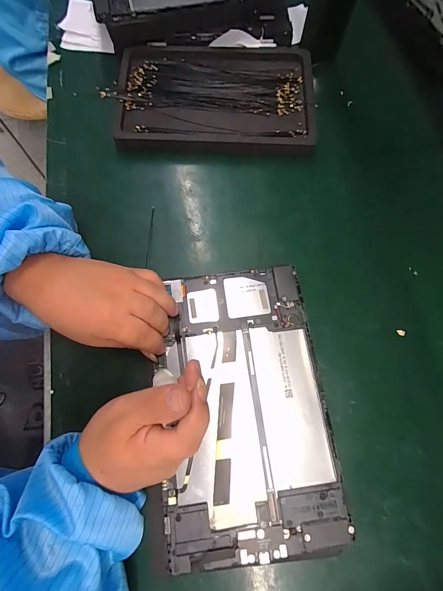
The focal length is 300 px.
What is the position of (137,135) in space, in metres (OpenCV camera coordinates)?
(-0.100, -0.192, 0.363)

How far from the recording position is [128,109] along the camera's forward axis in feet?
1.249

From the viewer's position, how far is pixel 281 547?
0.777 feet

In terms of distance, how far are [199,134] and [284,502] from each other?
39.6cm

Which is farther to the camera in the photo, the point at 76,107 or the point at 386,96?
the point at 386,96

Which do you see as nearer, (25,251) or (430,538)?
(25,251)

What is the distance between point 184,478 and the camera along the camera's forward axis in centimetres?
25.3

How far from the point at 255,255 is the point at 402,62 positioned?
37.4 centimetres

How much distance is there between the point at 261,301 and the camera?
303mm

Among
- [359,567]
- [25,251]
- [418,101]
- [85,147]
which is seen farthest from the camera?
[418,101]

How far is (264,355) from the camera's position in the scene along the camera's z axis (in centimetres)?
28.5

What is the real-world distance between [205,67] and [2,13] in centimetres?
54.2

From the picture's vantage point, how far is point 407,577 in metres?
0.252

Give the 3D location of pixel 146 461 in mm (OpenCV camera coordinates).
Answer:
(-47, 103, 187)

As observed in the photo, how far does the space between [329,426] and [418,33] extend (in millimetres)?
563

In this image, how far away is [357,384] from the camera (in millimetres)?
303

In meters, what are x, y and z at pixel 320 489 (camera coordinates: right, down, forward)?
(0.081, 0.160, 0.250)

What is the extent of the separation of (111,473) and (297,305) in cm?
20.7

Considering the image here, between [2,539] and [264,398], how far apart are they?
20.1 cm

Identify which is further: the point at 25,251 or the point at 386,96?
the point at 386,96

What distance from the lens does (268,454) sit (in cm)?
26.0

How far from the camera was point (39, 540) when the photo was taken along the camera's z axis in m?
0.193

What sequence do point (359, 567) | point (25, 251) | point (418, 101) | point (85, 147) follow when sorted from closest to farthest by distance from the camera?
point (25, 251) < point (359, 567) < point (85, 147) < point (418, 101)
